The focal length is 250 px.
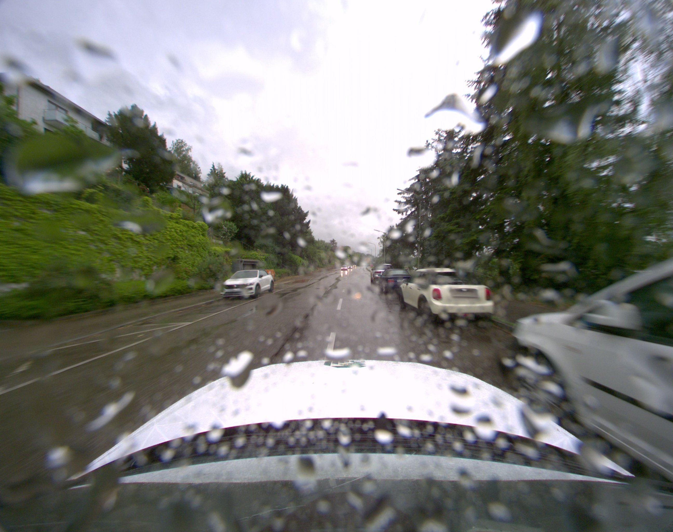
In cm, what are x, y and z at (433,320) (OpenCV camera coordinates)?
(227, 136, 621)

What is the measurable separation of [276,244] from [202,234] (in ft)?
56.5

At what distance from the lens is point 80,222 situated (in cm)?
996

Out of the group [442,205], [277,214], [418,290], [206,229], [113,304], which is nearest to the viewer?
[418,290]

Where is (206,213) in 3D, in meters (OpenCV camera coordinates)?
(-19.09, -7.08, 35.66)

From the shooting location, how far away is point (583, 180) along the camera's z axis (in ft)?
20.2

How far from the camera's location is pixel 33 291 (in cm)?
723

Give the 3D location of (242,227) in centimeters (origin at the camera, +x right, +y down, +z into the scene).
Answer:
(-1313, -481, 3359)

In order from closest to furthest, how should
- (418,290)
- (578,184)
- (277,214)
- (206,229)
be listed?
(418,290)
(578,184)
(206,229)
(277,214)

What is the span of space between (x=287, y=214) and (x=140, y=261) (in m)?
26.3

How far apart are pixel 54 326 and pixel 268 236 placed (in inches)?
1107

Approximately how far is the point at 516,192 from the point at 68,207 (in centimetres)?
1740

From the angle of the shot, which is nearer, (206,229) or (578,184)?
(578,184)

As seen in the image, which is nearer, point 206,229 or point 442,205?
point 206,229

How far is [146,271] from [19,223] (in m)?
5.18

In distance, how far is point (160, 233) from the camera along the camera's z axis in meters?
14.0

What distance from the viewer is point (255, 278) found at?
13052 millimetres

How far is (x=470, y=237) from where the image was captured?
1048cm

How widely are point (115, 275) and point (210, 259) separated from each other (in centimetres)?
547

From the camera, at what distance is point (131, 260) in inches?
475

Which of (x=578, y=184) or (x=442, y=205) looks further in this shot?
(x=442, y=205)

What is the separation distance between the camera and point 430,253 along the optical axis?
18.3 meters

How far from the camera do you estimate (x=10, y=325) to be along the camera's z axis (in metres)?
6.89
